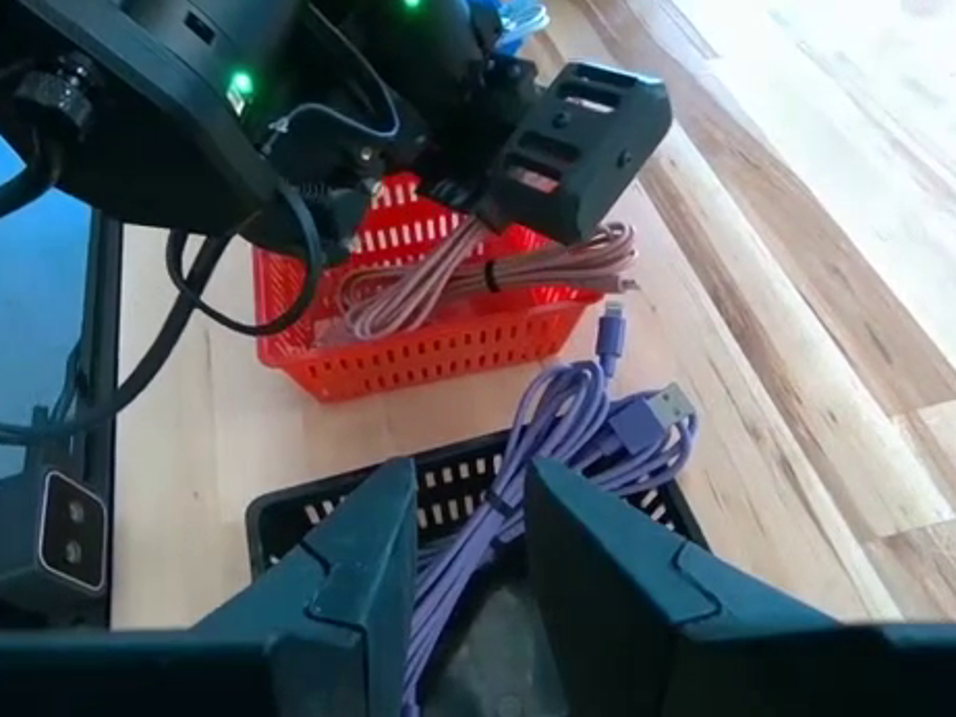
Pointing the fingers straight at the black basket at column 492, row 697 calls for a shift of 0.02 m right and 0.16 m down.
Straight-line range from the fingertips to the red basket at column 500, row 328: 0.20 m.
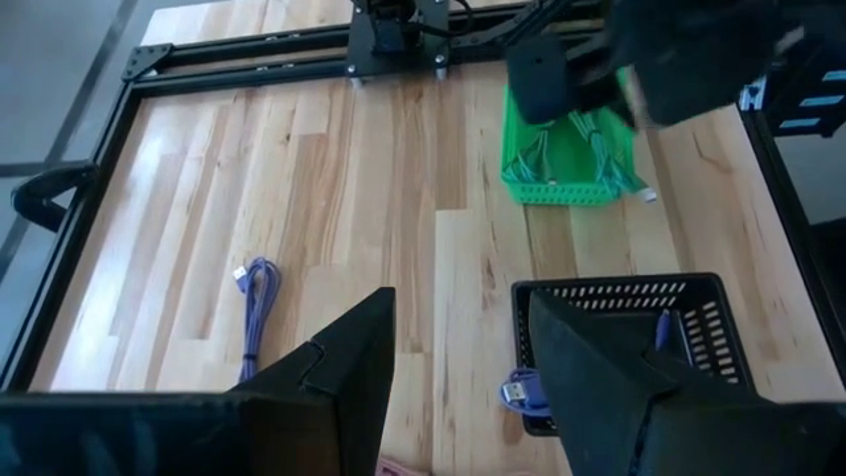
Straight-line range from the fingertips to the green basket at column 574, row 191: 0.31 m.
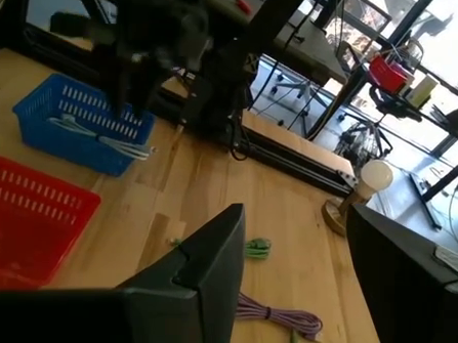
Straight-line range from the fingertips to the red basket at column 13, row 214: 0.39 m.
